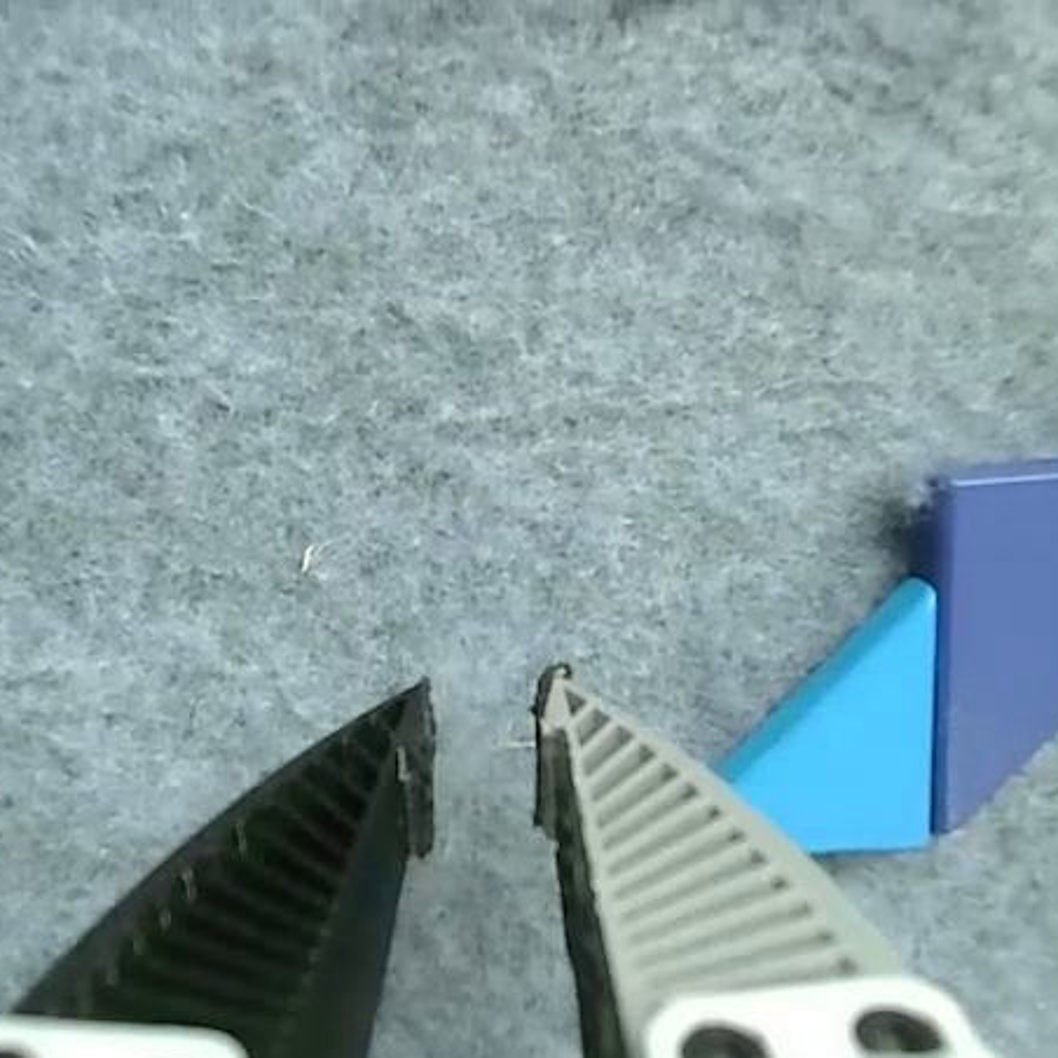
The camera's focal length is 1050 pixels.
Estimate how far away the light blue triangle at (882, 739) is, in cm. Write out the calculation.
Physical span ≈ 2.0 cm
Edge pixels: (816, 670), (929, 788)
Span in pixels = √((929 − 816)² + (788 − 670)²) = 163 px
Distance from the camera = focal length × physical span / span in pixels = 1050 × 2.0 / 163 = 12.9 cm
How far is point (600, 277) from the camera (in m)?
0.13
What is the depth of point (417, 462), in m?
0.14
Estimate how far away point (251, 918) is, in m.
0.09
